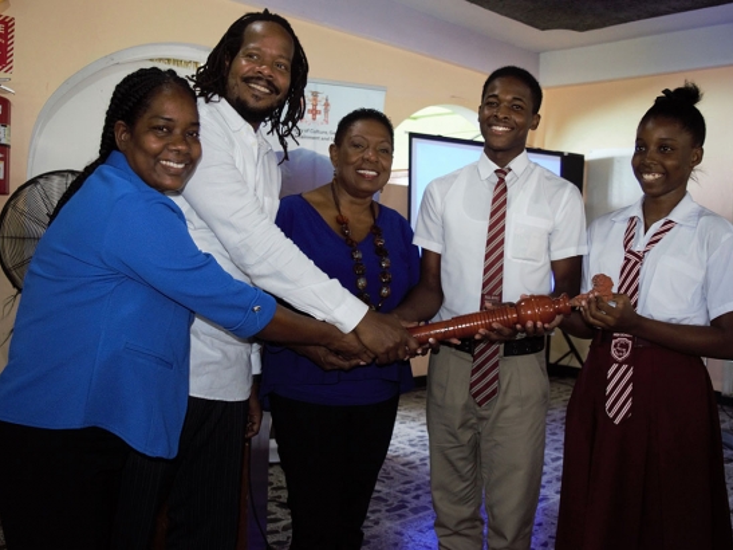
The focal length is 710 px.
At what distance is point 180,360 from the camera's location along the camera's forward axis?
1.58m

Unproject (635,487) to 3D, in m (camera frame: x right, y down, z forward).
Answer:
(0.83, 0.66, 2.17)

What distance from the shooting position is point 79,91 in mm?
4810

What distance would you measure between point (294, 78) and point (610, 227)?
1181mm

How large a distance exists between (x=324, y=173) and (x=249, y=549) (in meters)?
2.32

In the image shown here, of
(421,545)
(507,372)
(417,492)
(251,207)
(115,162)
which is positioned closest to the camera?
(115,162)

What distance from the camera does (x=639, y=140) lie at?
2.31m

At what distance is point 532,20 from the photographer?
6.34 meters

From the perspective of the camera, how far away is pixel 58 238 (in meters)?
1.45

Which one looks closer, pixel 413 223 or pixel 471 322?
pixel 471 322

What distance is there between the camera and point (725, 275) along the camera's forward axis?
2.14 metres

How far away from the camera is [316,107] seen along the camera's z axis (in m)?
4.35

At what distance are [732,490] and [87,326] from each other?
4281mm

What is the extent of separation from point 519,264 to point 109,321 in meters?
1.34

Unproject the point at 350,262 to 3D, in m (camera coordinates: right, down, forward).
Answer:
(-0.05, -0.04, 2.23)

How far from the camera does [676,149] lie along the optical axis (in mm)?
2244

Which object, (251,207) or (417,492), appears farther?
(417,492)

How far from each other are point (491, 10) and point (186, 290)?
17.5 ft

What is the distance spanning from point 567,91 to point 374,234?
6597 mm

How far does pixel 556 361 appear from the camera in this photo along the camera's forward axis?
26.2ft

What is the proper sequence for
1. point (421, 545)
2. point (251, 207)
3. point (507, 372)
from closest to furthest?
point (251, 207)
point (507, 372)
point (421, 545)

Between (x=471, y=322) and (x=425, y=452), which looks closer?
(x=471, y=322)

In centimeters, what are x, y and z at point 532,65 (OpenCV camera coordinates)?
(190, -239, 803)
